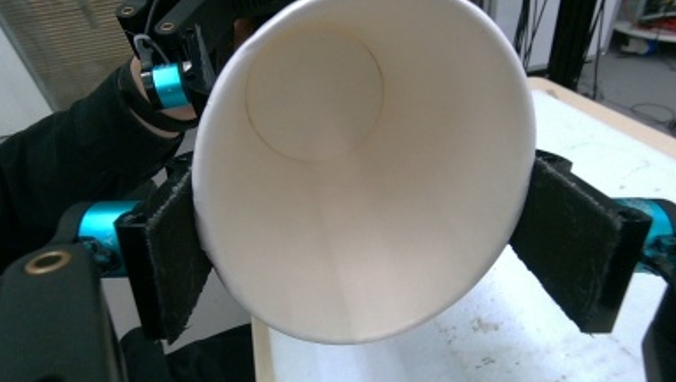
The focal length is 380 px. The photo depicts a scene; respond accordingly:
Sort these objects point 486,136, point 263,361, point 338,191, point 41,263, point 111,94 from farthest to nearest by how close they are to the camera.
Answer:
point 263,361 → point 111,94 → point 338,191 → point 486,136 → point 41,263

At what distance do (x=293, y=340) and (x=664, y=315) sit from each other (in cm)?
29.5

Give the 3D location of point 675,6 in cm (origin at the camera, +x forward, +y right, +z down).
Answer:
(251.9, 220.3, -120.9)

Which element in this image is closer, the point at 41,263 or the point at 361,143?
the point at 41,263

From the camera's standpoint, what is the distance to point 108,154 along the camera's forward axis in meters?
0.283

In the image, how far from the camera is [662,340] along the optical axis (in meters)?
0.071

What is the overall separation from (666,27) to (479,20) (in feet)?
10.606

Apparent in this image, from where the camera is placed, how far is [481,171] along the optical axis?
0.115 metres

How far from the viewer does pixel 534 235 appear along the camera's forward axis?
0.322 feet

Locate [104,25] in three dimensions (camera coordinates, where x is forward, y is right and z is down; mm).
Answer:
(2103, -1304, -926)

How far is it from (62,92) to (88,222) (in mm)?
2743

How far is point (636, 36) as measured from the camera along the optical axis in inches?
96.96

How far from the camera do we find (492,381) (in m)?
0.281

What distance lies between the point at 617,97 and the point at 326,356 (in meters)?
2.416

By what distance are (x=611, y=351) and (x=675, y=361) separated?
280 millimetres

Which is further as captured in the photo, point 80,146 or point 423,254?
point 80,146

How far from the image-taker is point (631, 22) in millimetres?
2607

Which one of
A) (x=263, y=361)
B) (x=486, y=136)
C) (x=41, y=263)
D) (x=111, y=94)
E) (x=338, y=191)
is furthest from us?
(x=263, y=361)

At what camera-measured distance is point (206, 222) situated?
8.7cm

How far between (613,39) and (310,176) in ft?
10.707

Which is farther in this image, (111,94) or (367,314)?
(111,94)

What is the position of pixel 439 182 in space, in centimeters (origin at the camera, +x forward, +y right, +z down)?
(13.7, 3.6, -0.3)

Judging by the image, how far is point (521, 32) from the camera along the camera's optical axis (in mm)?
1283
